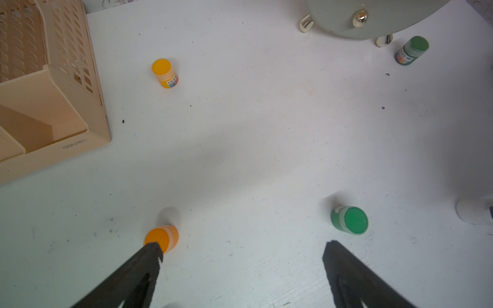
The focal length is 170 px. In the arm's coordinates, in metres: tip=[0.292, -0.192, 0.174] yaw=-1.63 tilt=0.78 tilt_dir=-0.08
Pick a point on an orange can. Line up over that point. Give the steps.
Orange can: pixel (163, 235)
Spot straight below the gripper: (241, 225)
Offset right in the picture ≈ -0.098 m
Offset up in the picture ≈ -0.009 m
Picture right, in the arm's axes = (cos(yaw), sin(yaw)) = (cos(-1.63), sin(-1.63)) = (-0.059, -0.998)
Picture up, in the arm's axes = (-sin(yaw), cos(yaw)) = (0.998, -0.059)
Move = offset right × picture right + offset up × picture up = -0.098 × (-0.059, -0.998) + (-0.009) × (0.998, -0.059) = (-0.003, 0.098) m
Goal = tip + move = (0.292, -0.192) + (-0.003, 0.098) = (0.289, -0.094) m
Length of the move = √((-0.003)² + 0.098²) = 0.098 m
Lined up to begin with (within 0.02 m)? 0.098 ≥ 0.02, so no
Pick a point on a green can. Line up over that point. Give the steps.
Green can: pixel (348, 217)
Spot straight below the gripper: (241, 225)
Offset right in the picture ≈ 0.141 m
Offset up in the picture ≈ 0.010 m
Picture right, in the arm's axes = (cos(yaw), sin(yaw)) = (cos(-1.63), sin(-1.63)) = (-0.059, -0.998)
Picture up, in the arm's axes = (-sin(yaw), cos(yaw)) = (0.998, -0.059)
Move = offset right × picture right + offset up × picture up = 0.141 × (-0.059, -0.998) + 0.010 × (0.998, -0.059) = (0.002, -0.141) m
Goal = tip + move = (0.292, -0.192) + (0.002, -0.141) = (0.294, -0.333) m
Length of the move = √(0.002² + (-0.141)²) = 0.141 m
Lined up to begin with (within 0.02 m)? 0.141 ≥ 0.02, so no
